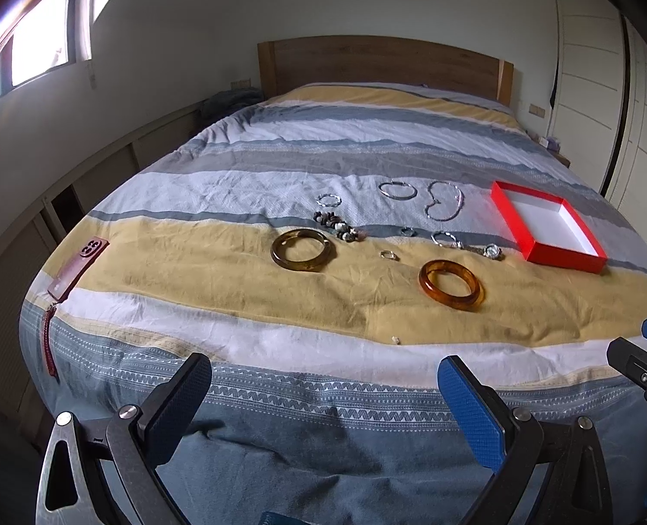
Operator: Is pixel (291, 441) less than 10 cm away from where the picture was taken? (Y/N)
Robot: N
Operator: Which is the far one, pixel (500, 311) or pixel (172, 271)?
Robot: pixel (172, 271)
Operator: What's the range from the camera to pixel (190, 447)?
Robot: approximately 14.7 cm
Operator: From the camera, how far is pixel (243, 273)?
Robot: approximately 31.7 cm
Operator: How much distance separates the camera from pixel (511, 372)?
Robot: approximately 19.5 cm
